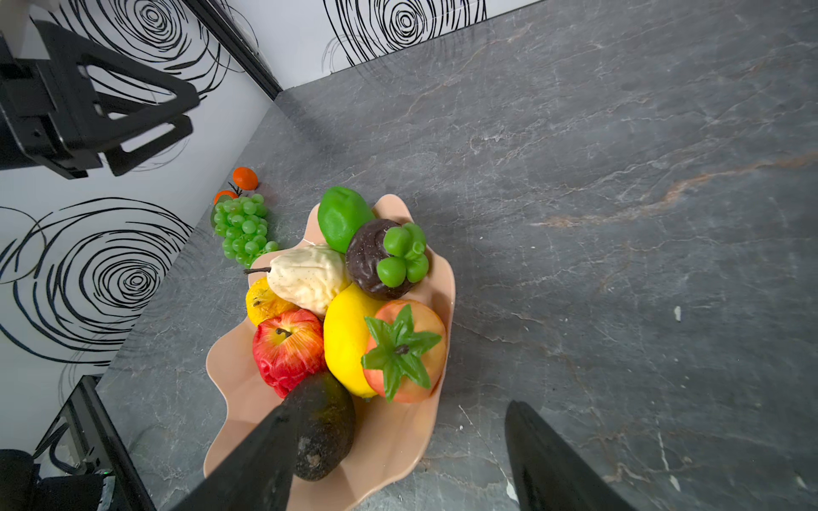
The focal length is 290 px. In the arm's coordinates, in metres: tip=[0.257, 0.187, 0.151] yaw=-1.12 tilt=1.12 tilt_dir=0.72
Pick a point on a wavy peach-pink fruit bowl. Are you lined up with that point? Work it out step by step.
Wavy peach-pink fruit bowl: at (325, 494)
Where the gripper would land if lowered vertically: (494, 435)
Gap right in the picture ~ -0.107 m
Gap up in the picture ~ -0.030 m
Picture right, in the arm's axes = (cos(yaw), sin(yaw)) = (cos(-1.12), sin(-1.12)) = (0.436, -0.900)
Picture up, in the arm's axes = (-sin(yaw), cos(yaw)) = (0.900, 0.436)
Move = gap right * picture right + gap up * picture up = -0.107 * (0.436, -0.900) + (-0.030) * (0.900, 0.436) = (-0.074, 0.083) m
New position = tip + move = (0.257, 0.187) + (-0.074, 0.083) = (0.183, 0.270) m
Length of the move = sqrt((-0.074)**2 + 0.083**2) = 0.111 m
Lined up (within 0.02 m)? 0.111 >= 0.02, so no
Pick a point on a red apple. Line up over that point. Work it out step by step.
Red apple: at (288, 341)
Where the gripper would land if lowered vertically: (494, 435)
Gap right in the picture ~ -0.140 m
Gap up in the picture ~ 0.064 m
Picture right, in the arm's axes = (cos(yaw), sin(yaw)) = (cos(-1.12), sin(-1.12)) = (0.436, -0.900)
Picture up, in the arm's axes = (-sin(yaw), cos(yaw)) = (0.900, 0.436)
Move = gap right * picture right + gap up * picture up = -0.140 * (0.436, -0.900) + 0.064 * (0.900, 0.436) = (-0.003, 0.154) m
New position = tip + move = (0.257, 0.187) + (-0.003, 0.154) = (0.254, 0.341) m
Length of the move = sqrt((-0.003)**2 + 0.154**2) = 0.154 m
Lined up before the move (within 0.02 m)? 0.154 >= 0.02, so no
